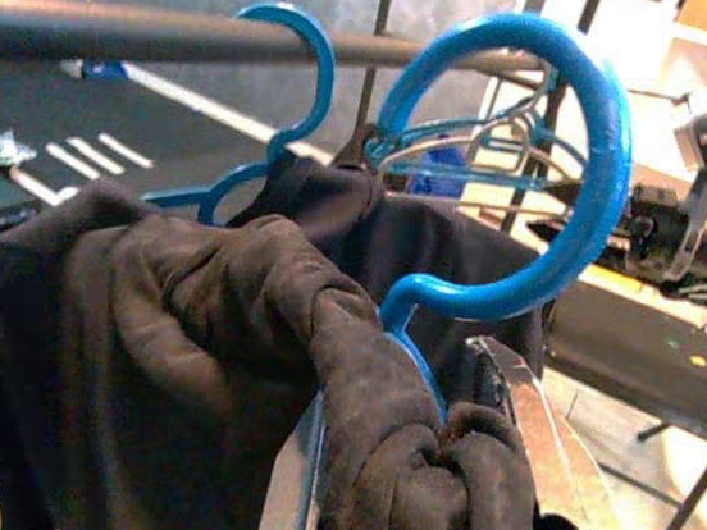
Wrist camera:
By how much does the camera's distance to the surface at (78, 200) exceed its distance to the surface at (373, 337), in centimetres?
Approx. 12.5 cm
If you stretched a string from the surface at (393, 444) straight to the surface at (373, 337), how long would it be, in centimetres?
Approx. 2.1 cm
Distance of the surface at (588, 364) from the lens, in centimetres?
Approx. 91.7 cm
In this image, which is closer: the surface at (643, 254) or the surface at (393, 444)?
The surface at (393, 444)
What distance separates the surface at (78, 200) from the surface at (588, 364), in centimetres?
Approx. 91.1 cm
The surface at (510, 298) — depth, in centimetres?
Approx. 10.1 cm
